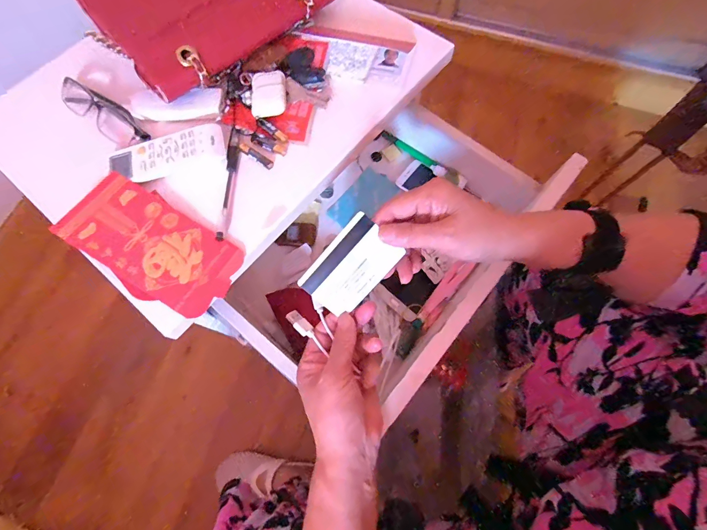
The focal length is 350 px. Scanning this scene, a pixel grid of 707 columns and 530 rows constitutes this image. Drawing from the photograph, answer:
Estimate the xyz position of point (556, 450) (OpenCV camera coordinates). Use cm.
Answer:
(25.0, 22.9, 42.8)

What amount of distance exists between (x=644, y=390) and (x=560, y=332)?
95mm

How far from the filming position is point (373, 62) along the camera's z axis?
42.3cm

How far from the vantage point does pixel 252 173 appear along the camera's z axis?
14.93 inches

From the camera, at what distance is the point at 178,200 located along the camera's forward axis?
1.200 ft

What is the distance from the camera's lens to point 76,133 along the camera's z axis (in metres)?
0.443

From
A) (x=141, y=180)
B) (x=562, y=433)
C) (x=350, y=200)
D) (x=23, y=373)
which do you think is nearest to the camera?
(x=141, y=180)

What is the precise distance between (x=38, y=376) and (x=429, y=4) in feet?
4.667

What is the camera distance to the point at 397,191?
0.537 meters

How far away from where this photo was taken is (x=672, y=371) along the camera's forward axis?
344 mm

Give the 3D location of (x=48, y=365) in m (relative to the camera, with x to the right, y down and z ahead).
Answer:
(-0.764, 0.251, 0.869)

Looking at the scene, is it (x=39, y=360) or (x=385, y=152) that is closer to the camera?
(x=385, y=152)

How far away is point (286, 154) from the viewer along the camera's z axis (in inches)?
15.42

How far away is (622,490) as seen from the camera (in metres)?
0.298

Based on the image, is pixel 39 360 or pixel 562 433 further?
pixel 39 360

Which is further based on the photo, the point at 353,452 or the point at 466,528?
the point at 466,528

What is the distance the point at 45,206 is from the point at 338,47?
0.382 m

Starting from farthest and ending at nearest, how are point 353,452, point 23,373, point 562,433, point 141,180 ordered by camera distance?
point 23,373 > point 562,433 > point 141,180 > point 353,452

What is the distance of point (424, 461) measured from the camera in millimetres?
611

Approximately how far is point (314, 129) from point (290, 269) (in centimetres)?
19.4

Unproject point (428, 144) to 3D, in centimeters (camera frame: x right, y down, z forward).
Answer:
(11.4, -18.4, 53.1)

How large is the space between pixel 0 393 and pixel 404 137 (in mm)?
1043

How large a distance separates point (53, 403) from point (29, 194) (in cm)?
73.2
